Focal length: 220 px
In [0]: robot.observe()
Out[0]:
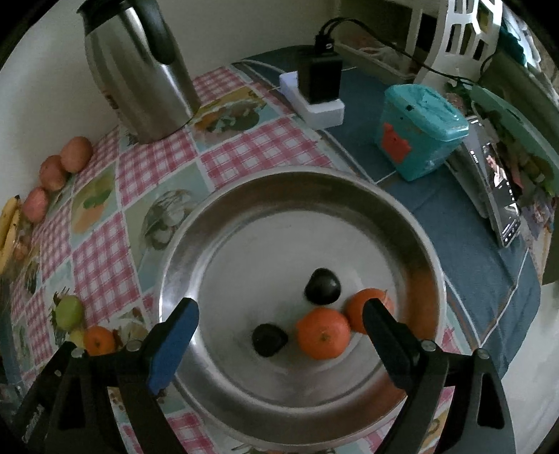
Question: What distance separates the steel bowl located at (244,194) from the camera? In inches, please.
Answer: approximately 7.6 in

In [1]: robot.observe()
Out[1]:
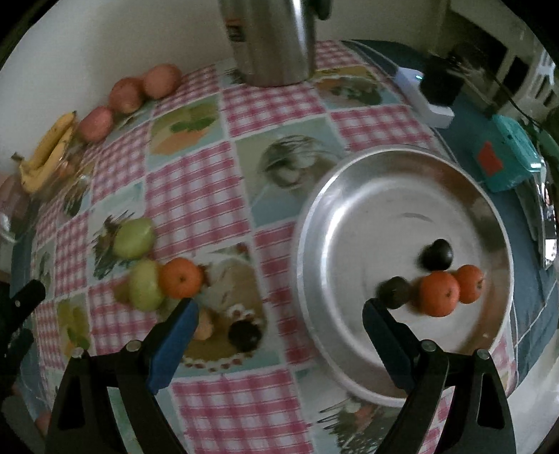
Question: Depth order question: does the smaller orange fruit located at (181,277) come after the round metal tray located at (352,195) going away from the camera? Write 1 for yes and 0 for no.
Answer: 0

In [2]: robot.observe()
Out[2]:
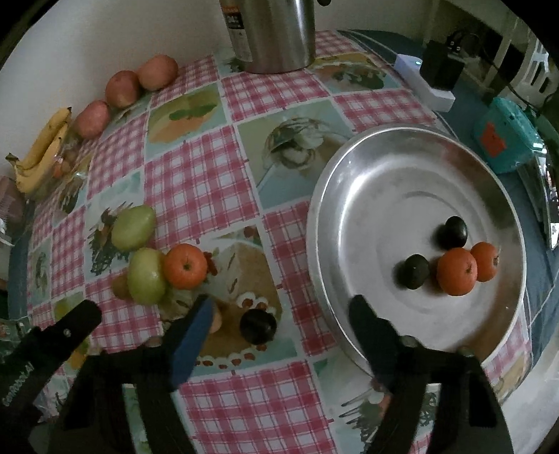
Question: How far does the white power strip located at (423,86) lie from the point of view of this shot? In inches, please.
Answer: approximately 8.2 in

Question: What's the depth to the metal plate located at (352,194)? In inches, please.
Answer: approximately 7.2 in

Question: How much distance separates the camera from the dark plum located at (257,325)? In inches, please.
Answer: approximately 5.6 in

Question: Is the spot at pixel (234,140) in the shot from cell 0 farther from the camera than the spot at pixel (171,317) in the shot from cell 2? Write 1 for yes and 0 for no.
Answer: 1

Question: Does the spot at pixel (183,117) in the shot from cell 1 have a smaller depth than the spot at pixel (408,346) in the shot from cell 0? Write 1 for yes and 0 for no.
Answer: 0

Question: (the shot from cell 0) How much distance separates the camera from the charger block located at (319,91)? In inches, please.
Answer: approximately 8.4 in

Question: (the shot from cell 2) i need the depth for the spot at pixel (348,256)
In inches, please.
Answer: approximately 6.7 in

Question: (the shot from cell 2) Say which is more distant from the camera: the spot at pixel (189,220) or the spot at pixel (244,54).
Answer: the spot at pixel (244,54)

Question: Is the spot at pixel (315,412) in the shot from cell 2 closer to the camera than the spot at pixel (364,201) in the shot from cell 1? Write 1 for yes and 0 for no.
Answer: 1

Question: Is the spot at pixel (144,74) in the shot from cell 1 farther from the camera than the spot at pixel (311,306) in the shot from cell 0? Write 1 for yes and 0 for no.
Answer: 1

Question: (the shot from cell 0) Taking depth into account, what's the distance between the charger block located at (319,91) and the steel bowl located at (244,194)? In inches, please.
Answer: approximately 5.9 in

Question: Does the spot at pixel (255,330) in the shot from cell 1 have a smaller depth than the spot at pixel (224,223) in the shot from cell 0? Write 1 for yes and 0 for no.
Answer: 1

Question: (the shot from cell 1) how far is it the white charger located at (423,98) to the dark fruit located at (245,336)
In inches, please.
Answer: approximately 13.8 in

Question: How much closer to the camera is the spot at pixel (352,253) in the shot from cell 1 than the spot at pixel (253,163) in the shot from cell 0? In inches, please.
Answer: 2.0 in

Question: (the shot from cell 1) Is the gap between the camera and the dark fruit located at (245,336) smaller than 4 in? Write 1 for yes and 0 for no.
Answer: 0

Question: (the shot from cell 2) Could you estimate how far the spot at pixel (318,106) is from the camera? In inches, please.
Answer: approximately 9.0 in

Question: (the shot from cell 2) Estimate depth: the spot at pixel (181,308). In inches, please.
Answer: approximately 6.8 in

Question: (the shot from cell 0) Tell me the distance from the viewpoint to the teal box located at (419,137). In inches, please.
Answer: approximately 6.3 in

